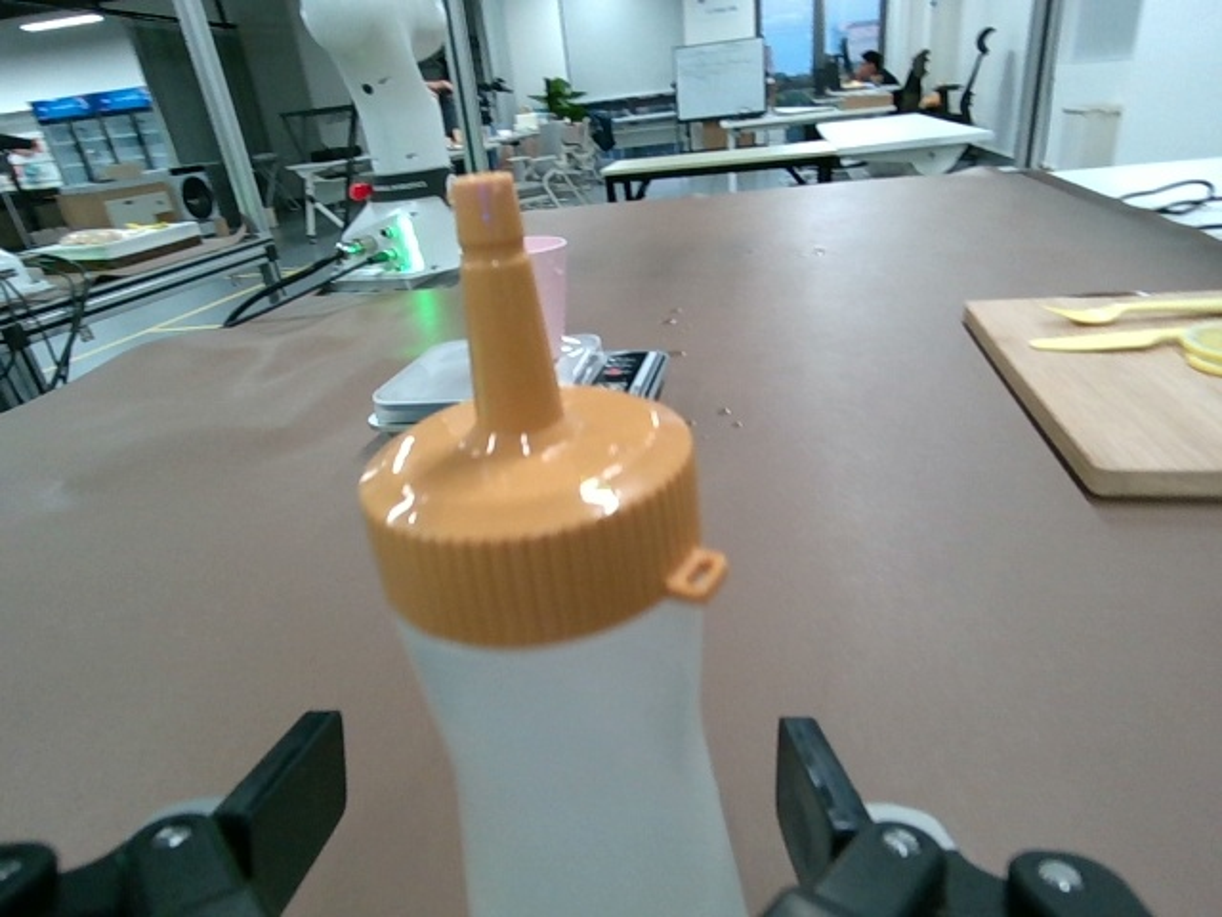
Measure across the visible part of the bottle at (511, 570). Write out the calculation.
Actual size ≈ 4.6 cm
Opposite edges: (389, 603), (699, 521)
Apparent size = √((699 - 389)² + (603 - 521)²) = 321 px
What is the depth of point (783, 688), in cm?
28.3
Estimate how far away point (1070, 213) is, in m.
1.052
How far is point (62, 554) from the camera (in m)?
0.437
